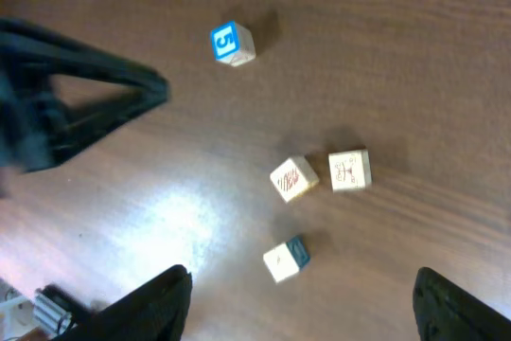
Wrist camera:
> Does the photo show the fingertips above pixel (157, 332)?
Yes.
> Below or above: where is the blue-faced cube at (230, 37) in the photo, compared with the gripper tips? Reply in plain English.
The blue-faced cube at (230, 37) appears above the gripper tips in the photo.
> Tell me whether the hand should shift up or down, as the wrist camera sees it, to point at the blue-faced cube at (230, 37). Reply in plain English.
Go up to aim at the blue-faced cube at (230, 37).
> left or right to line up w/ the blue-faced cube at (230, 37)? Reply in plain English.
That's left.
